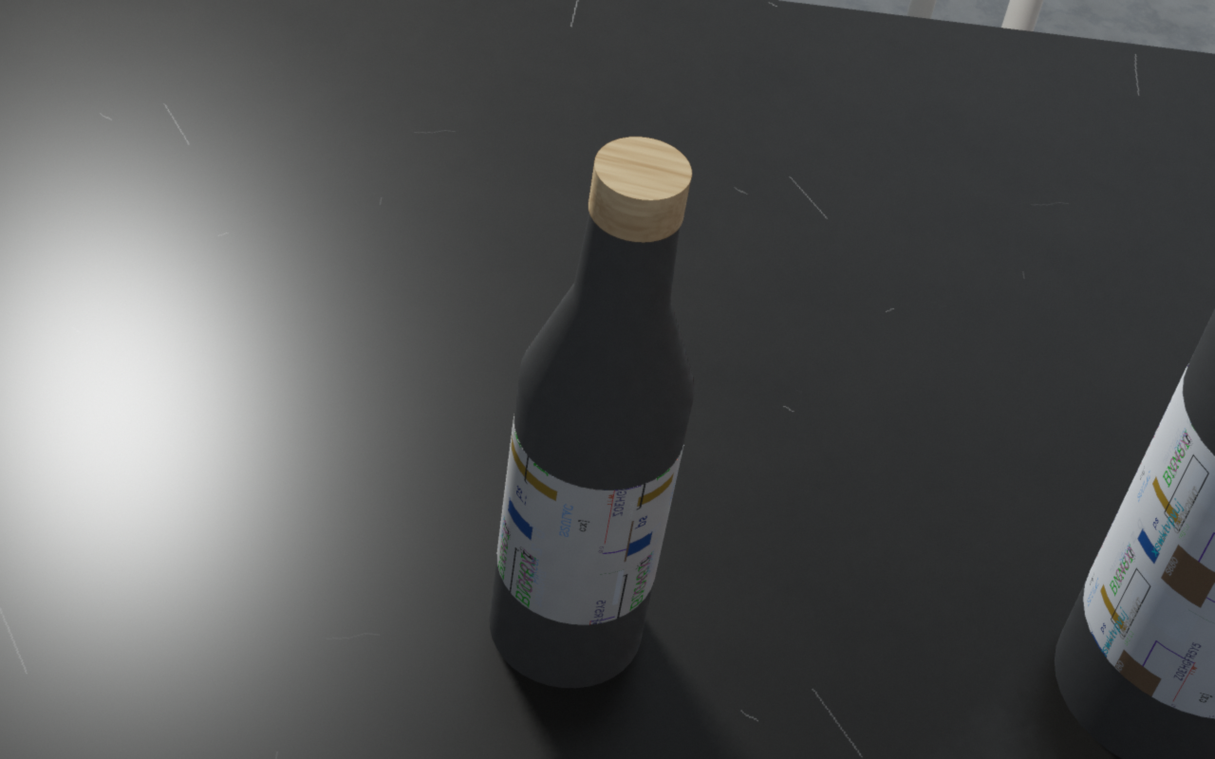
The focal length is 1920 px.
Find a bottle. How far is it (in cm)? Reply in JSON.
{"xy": [598, 435], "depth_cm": 63.1}
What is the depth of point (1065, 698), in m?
0.75
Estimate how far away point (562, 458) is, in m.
0.64
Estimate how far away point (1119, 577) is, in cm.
70.3
